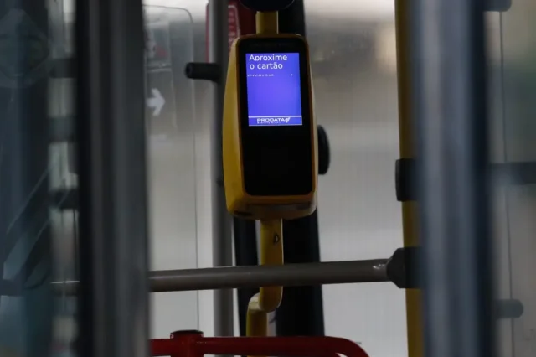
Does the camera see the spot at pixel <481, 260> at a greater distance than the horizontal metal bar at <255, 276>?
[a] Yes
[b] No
b
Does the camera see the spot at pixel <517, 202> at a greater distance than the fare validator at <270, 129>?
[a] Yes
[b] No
b
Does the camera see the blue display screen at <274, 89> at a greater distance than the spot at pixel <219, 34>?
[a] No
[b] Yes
a
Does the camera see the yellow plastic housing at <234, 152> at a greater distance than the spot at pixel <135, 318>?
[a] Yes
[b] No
a
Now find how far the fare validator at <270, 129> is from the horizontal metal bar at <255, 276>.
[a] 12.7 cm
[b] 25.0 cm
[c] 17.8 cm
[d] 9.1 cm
b
